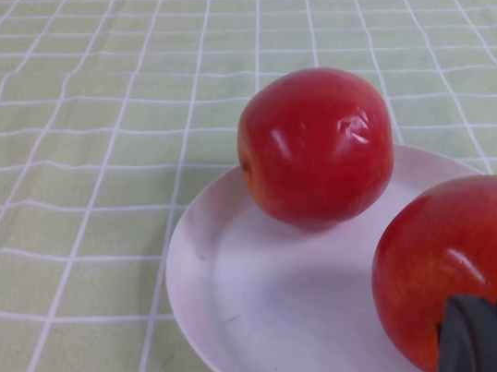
Along the viewing direction, how far away is the white plate in metres? 0.269 m
how wide the apple at pixel [317, 159] is in metres? 0.073 m
distance camera the apple at pixel [317, 159]
(in metres) 0.247 m
